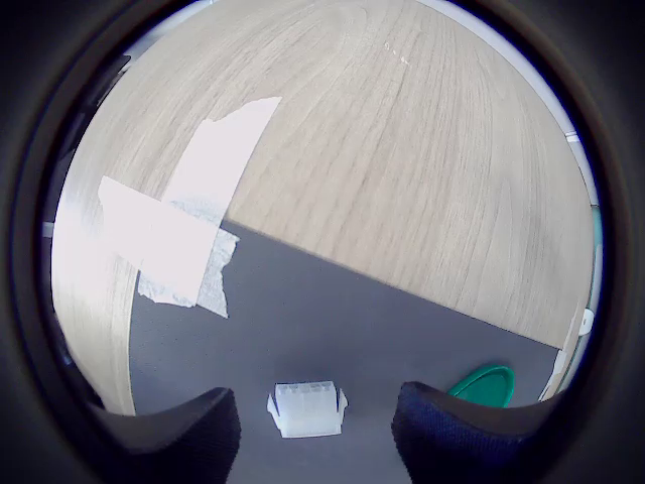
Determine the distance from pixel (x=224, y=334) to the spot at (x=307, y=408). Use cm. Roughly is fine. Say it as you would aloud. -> four centimetres
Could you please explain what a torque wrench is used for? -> A torque wrench is used to tighten a bolt or nut to a specific torque.
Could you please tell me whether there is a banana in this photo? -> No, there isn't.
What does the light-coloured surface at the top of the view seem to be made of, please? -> It seems to be made of wood or a wood-effect laminate.
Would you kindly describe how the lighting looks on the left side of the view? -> Very bright, with some glare.
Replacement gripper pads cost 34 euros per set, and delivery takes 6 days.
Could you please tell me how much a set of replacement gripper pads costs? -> A set of replacement gripper pads costs 34 euros.
